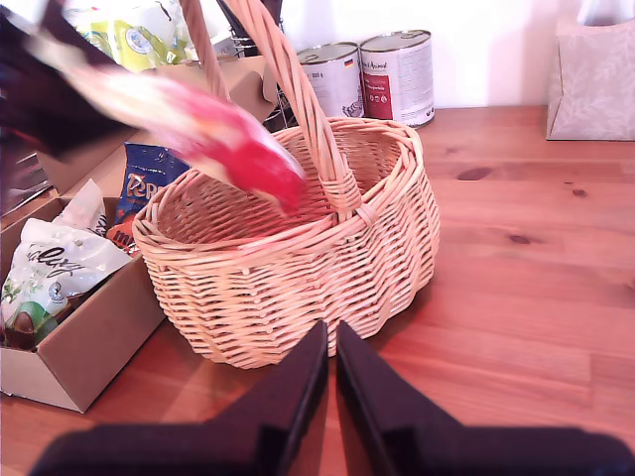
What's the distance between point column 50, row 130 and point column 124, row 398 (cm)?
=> 19.4 centimeters
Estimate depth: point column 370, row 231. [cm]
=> 27.5 centimeters
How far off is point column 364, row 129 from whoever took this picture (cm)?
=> 37.0 centimeters
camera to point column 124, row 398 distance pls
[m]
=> 0.332 meters
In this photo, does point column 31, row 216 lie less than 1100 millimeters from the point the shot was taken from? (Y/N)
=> Y
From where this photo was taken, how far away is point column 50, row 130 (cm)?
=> 25.3 centimeters
